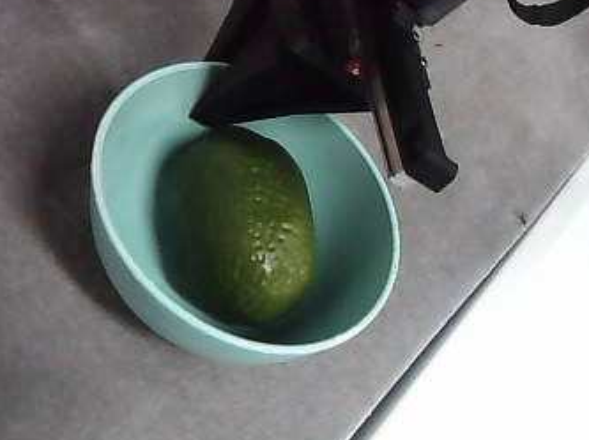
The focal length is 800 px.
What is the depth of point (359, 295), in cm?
32.2
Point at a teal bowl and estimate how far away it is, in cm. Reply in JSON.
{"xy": [119, 250], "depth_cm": 26.7}
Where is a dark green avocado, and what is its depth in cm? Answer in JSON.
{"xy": [241, 225], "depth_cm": 29.4}
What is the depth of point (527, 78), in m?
0.482
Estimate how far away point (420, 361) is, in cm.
38.7
